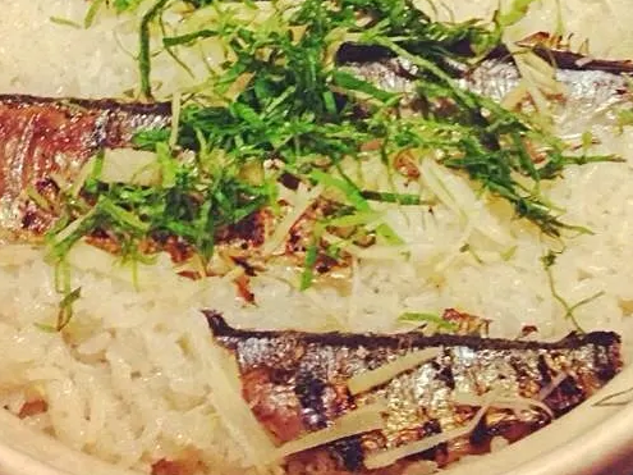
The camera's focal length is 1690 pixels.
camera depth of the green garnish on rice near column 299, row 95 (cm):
39.7
